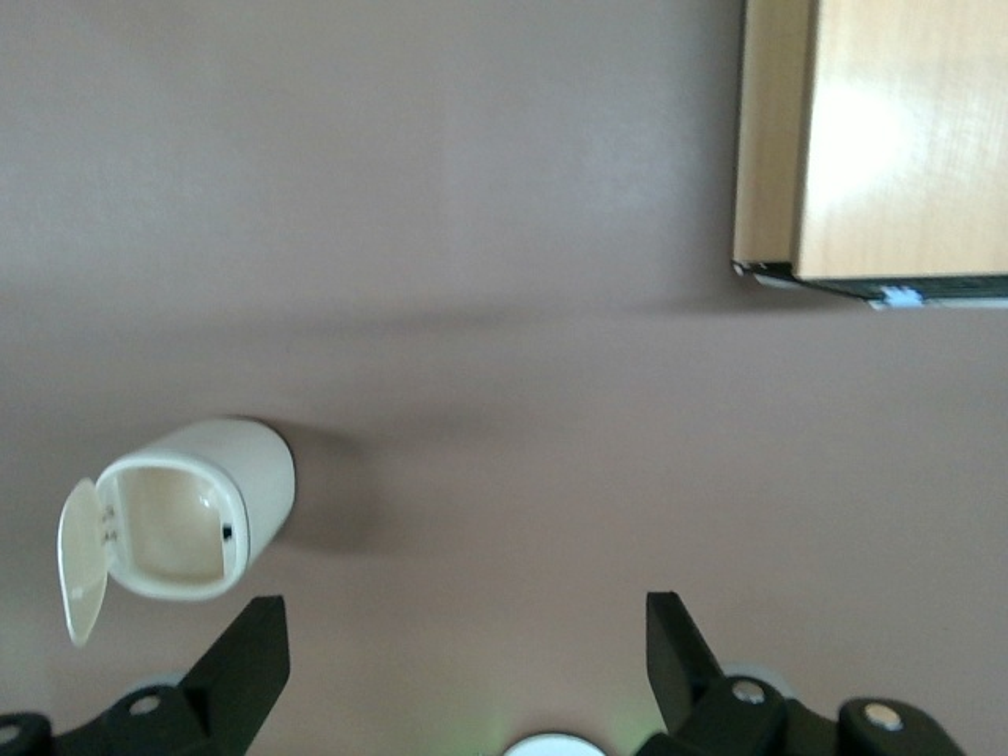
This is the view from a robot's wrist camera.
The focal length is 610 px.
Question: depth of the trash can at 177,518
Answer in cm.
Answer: 55.3 centimetres

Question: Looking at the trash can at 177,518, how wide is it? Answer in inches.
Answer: 5.5 inches

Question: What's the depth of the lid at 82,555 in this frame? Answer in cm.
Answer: 46.1 centimetres

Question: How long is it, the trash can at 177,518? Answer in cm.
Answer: 20.8 centimetres

